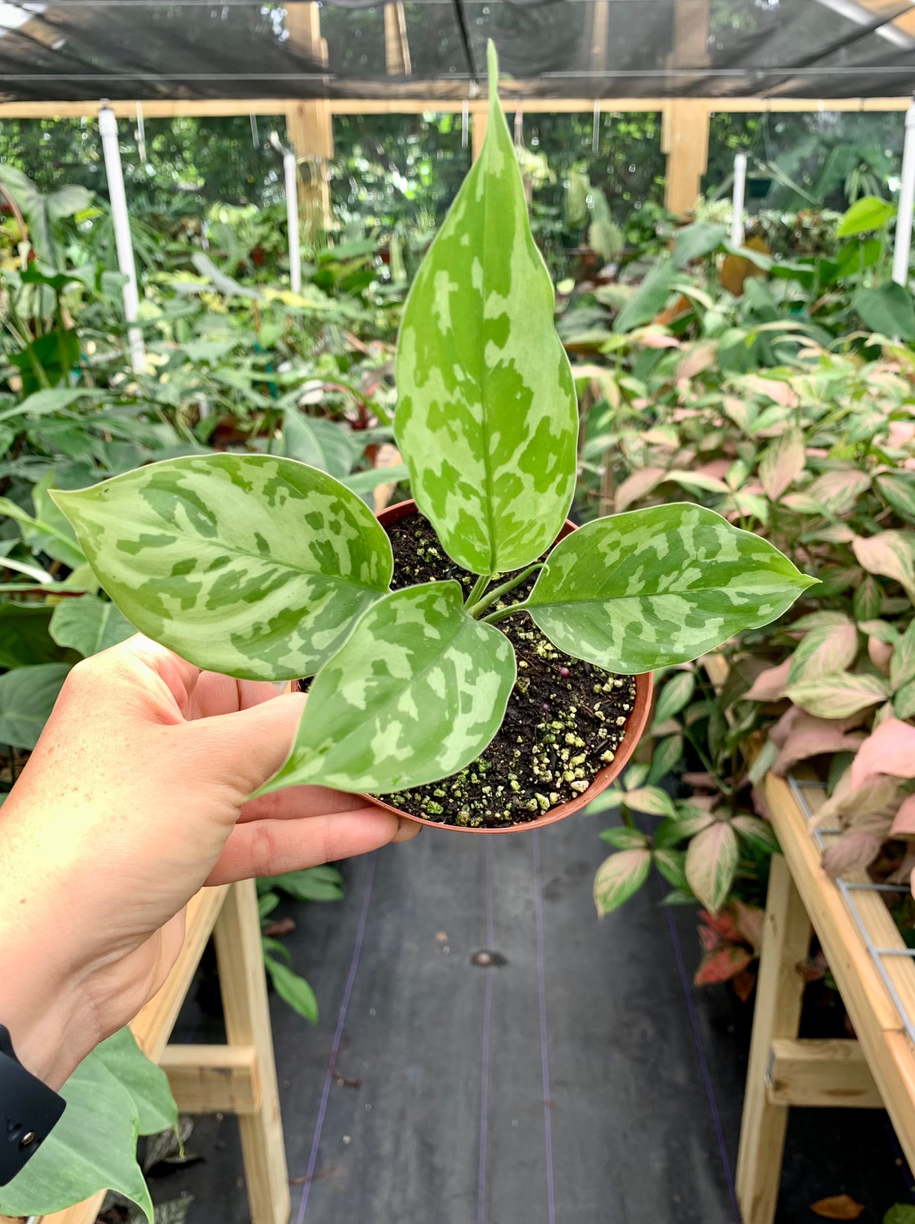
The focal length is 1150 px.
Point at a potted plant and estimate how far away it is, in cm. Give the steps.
Location: (476, 552)
Endpoints: (97, 571), (770, 546)
Size in pixels = √((770 − 97)² + (571 − 546)²) = 673 px
Physical size ≈ 18.3 cm
Distance from the camera = focal length × physical size ÷ size in pixels = 1150 × 18.3 ÷ 673 = 31.3 cm
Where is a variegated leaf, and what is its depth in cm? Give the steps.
Location: (488, 373)
Endpoints: (491, 46), (491, 572)
Size in pixels = 572 − 46 = 526 px
Physical size ≈ 13.5 cm
Distance from the camera = focal length × physical size ÷ size in pixels = 1150 × 13.5 ÷ 526 = 29.5 cm
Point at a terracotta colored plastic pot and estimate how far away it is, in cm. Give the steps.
Location: (598, 781)
Endpoints: (414, 502), (586, 806)
Size in pixels = √((586 − 414)² + (806 − 502)²) = 349 px
Physical size ≈ 12.1 cm
Distance from the camera = focal length × physical size ÷ size in pixels = 1150 × 12.1 ÷ 349 = 39.9 cm
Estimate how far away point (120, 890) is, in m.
0.38
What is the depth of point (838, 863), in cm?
56.1
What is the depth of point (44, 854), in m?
0.37
